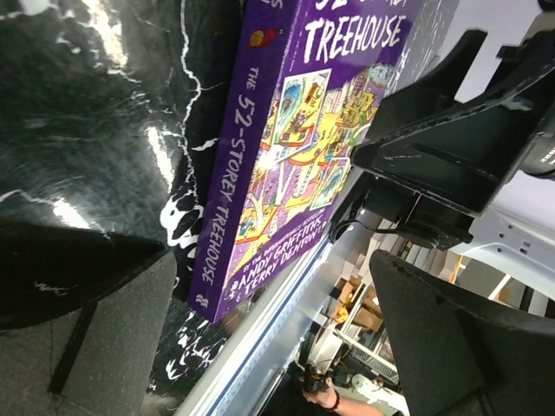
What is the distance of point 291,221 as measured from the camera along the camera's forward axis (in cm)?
20.6

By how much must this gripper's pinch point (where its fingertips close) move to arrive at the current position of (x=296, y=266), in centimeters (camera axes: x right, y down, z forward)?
(2.2, 4.5, 24.1)

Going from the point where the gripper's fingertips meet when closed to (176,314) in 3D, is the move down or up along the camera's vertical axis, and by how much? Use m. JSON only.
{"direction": "down", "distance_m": 0.038}

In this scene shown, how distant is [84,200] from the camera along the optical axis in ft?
0.328

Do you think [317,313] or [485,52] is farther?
[317,313]

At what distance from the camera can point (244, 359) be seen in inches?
15.11

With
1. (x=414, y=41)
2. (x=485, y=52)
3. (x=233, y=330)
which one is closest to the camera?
(x=233, y=330)

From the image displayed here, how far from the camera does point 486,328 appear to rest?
0.224 ft

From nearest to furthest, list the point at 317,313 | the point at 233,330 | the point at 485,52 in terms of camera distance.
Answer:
the point at 233,330 → the point at 485,52 → the point at 317,313

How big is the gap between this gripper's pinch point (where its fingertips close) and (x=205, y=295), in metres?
0.052

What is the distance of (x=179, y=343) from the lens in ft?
0.688

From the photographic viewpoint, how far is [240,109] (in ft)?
0.427

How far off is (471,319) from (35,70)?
0.363ft

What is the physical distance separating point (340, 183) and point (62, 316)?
0.206m

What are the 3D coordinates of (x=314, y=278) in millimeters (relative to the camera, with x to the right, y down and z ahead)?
(57, 108, 541)

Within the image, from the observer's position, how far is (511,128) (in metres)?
0.179

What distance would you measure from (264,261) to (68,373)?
0.133m

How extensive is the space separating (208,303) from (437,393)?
0.390 ft

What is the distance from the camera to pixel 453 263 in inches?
30.46

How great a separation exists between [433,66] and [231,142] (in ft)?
1.952

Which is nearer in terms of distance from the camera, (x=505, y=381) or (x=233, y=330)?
(x=505, y=381)

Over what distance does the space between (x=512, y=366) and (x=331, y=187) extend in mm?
185

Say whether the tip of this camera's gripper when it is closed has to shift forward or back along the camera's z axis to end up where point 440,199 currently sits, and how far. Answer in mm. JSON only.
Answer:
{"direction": "forward", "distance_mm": 45}

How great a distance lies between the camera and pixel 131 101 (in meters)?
0.098

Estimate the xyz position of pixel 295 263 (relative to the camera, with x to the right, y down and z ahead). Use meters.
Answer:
(0.019, 0.059, 0.388)

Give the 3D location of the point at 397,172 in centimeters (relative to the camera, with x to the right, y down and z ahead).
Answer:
(6.9, -2.3, 19.6)
